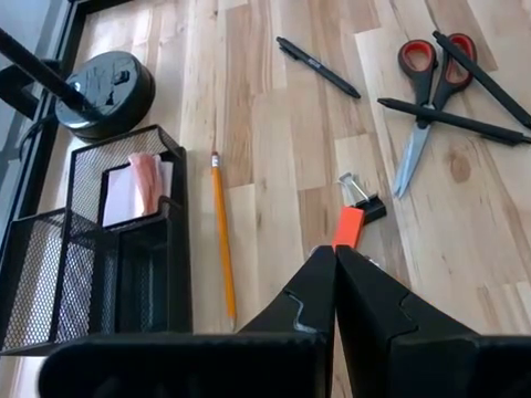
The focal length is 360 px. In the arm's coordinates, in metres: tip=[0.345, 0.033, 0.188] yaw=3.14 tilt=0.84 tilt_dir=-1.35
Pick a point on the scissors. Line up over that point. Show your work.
Scissors: at (456, 77)
Spot straight below the gripper: (384, 337)
Error right in the image ≈ 0.098 m
Error up in the image ≈ 0.244 m
Image right, in the arm's axes = (cos(yaw), sin(yaw)) = (cos(3.14), sin(3.14)) = (-1.000, 0.002)
Image up, in the arm's axes = (-sin(yaw), cos(yaw)) = (-0.002, -1.000)
Move = error right × image right + error up × image up = 0.098 × (-1.000, 0.002) + 0.244 × (-0.002, -1.000) = (-0.098, -0.244) m
Goal = tip + move = (0.345, 0.033) + (-0.098, -0.244) = (0.247, -0.211) m
Length of the move = √((-0.098)² + (-0.244)²) = 0.263 m
Already lined up (within 0.02 m)? 0.263 ≥ 0.02, so no
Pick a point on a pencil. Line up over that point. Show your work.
Pencil: at (220, 208)
Spot straight below the gripper: (384, 337)
Error right in the image ≈ -0.151 m
Error up in the image ≈ 0.129 m
Image right, in the arm's axes = (cos(yaw), sin(yaw)) = (cos(3.14), sin(3.14)) = (-1.000, 0.002)
Image up, in the arm's axes = (-sin(yaw), cos(yaw)) = (-0.002, -1.000)
Move = error right × image right + error up × image up = -0.151 × (-1.000, 0.002) + 0.129 × (-0.002, -1.000) = (0.151, -0.129) m
Goal = tip + move = (0.345, 0.033) + (0.151, -0.129) = (0.496, -0.096) m
Length of the move = √(0.151² + (-0.129)²) = 0.199 m
Already lined up (within 0.02 m)? 0.199 ≥ 0.02, so no
